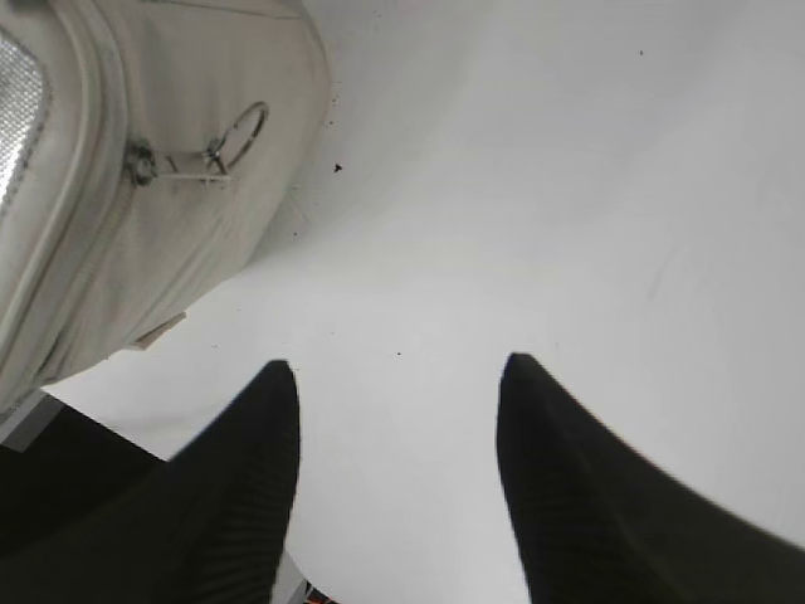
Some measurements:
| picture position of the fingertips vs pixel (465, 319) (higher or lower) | lower |
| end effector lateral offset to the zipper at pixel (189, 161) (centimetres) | left: 6 |
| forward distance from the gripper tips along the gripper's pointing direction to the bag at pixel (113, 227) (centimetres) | 5 |
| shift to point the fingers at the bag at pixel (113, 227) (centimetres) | left: 7, up: 2 |
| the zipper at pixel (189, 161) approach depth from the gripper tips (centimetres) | 7 |
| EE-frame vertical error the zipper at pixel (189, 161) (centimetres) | up: 3 |
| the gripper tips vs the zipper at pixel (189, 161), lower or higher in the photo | lower |
